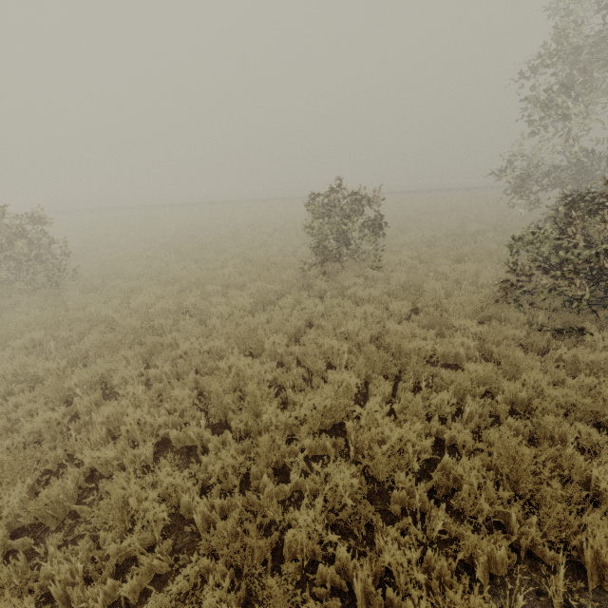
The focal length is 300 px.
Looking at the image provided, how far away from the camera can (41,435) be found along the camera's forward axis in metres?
4.82

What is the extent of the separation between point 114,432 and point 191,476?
165 centimetres

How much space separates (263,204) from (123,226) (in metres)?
14.5

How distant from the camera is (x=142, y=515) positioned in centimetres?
339

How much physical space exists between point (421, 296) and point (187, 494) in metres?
7.70

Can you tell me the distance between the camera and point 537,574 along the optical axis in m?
3.00

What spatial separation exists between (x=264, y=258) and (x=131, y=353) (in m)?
6.58

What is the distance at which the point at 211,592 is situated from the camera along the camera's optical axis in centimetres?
262

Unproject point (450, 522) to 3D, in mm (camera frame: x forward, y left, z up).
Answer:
(3297, -1592, -2364)

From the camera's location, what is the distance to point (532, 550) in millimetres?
3189

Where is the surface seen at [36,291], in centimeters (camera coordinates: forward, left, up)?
(1127, 992, 48)

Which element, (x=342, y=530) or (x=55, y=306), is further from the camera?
(x=55, y=306)

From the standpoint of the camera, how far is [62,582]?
2.92 metres

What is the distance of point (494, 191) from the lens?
33000mm

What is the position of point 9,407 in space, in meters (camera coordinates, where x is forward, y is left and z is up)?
(5.23, 5.06, -1.77)

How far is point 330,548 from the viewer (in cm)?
310

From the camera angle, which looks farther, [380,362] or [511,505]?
[380,362]

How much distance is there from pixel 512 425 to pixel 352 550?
294 centimetres

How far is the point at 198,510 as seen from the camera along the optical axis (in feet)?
11.1

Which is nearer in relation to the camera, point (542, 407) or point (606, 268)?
point (542, 407)

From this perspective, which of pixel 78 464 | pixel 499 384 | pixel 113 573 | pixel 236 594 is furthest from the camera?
pixel 499 384

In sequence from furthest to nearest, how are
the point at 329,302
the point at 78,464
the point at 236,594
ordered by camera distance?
the point at 329,302
the point at 78,464
the point at 236,594
